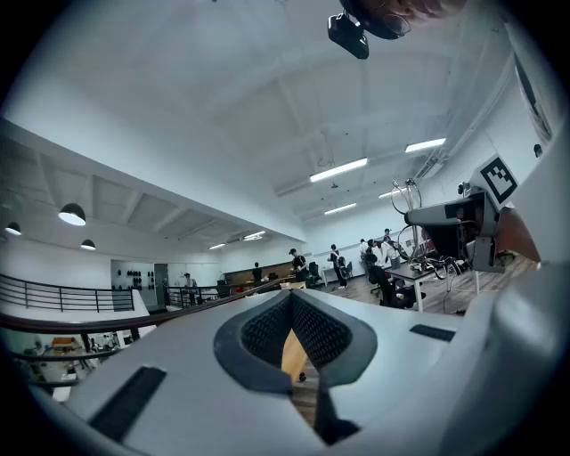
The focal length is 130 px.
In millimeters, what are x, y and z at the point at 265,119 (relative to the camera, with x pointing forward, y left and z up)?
(2113, 407, 1994)

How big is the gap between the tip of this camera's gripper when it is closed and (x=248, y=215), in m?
2.504

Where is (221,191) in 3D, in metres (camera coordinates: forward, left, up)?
(1.928, 1.030, 0.545)

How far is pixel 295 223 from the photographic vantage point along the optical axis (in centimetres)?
538.7

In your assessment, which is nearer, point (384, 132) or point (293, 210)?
point (384, 132)

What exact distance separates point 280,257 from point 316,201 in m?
2.860

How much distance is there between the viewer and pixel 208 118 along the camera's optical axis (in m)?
1.785

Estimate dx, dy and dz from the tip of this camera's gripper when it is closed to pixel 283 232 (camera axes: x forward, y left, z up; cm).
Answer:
(383.6, 12.4, -14.9)

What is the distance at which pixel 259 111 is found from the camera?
1935 millimetres

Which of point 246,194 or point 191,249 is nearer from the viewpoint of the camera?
point 246,194

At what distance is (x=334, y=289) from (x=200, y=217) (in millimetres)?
5795

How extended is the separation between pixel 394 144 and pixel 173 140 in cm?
493.7

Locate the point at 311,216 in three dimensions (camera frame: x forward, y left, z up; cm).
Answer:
(597.6, -106.7, 41.5)

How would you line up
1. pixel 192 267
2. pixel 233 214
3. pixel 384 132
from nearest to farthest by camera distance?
pixel 233 214 < pixel 384 132 < pixel 192 267

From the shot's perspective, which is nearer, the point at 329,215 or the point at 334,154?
the point at 334,154

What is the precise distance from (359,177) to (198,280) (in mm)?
7839

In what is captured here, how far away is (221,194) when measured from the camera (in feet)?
6.248

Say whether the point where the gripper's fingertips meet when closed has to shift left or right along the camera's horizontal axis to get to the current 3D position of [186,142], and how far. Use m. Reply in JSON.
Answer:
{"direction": "left", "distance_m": 1.390}

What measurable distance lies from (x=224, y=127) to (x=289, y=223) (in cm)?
338.2

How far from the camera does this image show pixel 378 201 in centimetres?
550.0

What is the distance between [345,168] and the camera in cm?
250.4

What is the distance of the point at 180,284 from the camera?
15.834 ft

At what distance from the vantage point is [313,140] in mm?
2718

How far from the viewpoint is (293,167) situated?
3504mm

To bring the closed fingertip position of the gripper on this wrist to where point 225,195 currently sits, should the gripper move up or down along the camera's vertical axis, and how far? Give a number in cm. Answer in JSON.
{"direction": "up", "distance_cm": 54.3}

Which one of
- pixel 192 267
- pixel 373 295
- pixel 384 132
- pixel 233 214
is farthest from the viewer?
pixel 192 267

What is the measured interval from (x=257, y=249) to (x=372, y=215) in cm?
540.2
